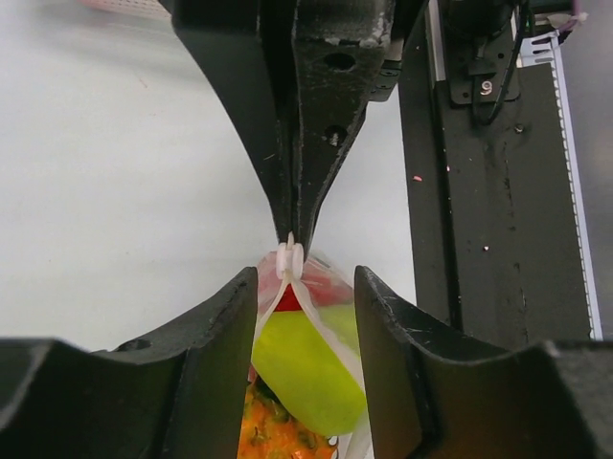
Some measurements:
Give the lateral move that would center the gripper on the green apple-like fruit at [292, 358].
left by 0.8 cm
